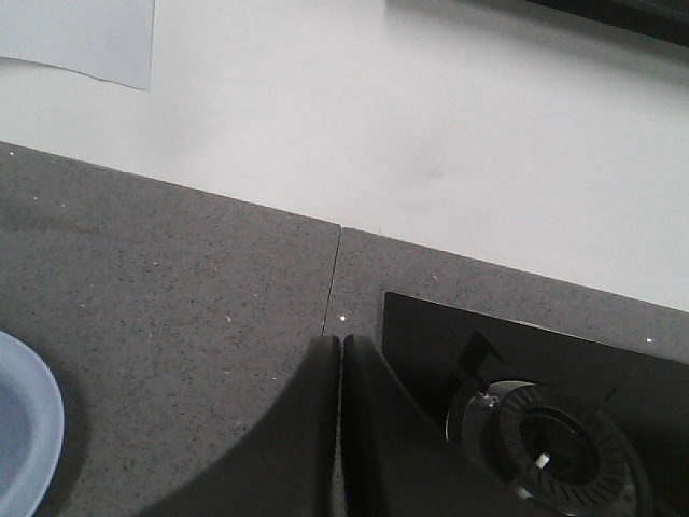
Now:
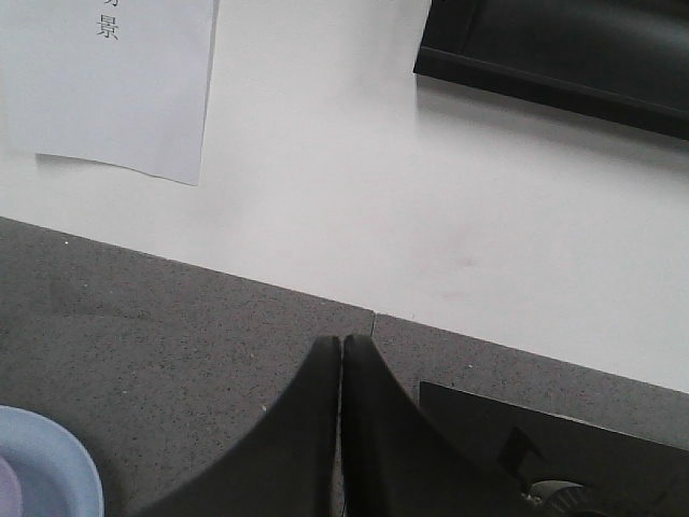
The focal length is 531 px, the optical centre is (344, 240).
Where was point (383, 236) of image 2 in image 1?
[349, 146]
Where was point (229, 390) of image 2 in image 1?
[193, 302]
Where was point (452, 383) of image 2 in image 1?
[417, 293]
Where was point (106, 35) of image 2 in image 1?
out of view
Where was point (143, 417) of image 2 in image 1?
[103, 329]
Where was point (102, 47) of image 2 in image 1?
out of view
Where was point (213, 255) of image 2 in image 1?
[171, 168]
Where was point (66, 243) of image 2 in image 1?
[11, 154]
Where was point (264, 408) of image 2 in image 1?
[228, 319]
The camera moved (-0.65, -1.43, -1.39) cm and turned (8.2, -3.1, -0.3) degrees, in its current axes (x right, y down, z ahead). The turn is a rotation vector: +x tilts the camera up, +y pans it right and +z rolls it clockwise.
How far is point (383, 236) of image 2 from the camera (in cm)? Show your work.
In image 1: (349, 146)
Lens distortion: small
Corrected for the turn = (349, 146) rotated by (-8.2, 3.1, 0.3) degrees = (378, 223)
Shift in y = 223 - 236 = -13 px
Pixels from centre = 223 - 240 = -17 px
Depth = (focal length * move down - pixels from centre * move ahead) / shift = (531 * (-1.43) - (-17) * (-1.39)) / (-13) = (-759.33 - 23.63) / (-13) = -782.96 / (-13) = 60.2 cm
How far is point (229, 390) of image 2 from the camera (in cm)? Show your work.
In image 1: (193, 302)
Lens distortion: small
Corrected for the turn = (193, 302) rotated by (-8.2, 3.1, 0.3) degrees = (219, 379)
Shift in y = 379 - 390 = -11 px
Pixels from centre = 379 - 240 = 139 px
Depth = (focal length * move down - pixels from centre * move ahead) / shift = (531 * (-1.43) - 139 * (-1.39)) / (-11) = (-759.33 - (-193.21)) / (-11) = -566.12 / (-11) = 51.5 cm
